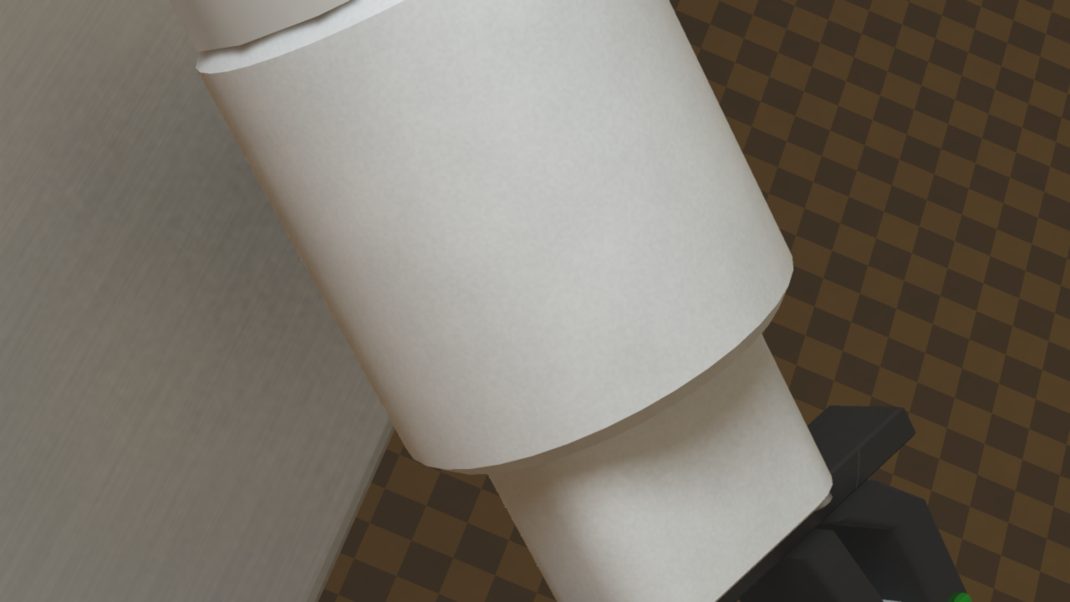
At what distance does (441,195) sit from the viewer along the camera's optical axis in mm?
337

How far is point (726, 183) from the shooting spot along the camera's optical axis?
1.169ft

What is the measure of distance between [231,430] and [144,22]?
0.516 ft

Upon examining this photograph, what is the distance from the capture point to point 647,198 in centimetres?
34.4

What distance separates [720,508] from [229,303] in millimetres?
369

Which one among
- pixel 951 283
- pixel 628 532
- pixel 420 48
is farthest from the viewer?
pixel 951 283

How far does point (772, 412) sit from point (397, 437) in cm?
131.5

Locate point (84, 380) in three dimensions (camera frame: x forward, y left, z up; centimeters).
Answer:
(69.3, 13.0, -2.3)

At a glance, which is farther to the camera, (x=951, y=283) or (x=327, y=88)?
(x=951, y=283)

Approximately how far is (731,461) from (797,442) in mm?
15

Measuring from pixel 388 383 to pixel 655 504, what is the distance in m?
0.045

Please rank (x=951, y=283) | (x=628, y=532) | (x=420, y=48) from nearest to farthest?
1. (x=420, y=48)
2. (x=628, y=532)
3. (x=951, y=283)

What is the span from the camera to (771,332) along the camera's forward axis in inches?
72.06

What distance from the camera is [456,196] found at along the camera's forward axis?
0.337 meters

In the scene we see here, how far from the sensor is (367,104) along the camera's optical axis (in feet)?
1.094

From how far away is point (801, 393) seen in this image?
180.2 cm

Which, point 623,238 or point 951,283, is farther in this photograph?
point 951,283

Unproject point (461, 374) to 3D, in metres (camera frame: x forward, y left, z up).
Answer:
(0.349, 0.011, -0.011)

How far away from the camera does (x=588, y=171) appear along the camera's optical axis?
1.112ft

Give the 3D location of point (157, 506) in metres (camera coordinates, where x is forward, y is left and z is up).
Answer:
(0.674, 0.106, -0.058)

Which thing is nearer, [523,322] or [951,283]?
[523,322]

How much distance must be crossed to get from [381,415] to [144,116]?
0.421 feet

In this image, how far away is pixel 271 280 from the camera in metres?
0.731
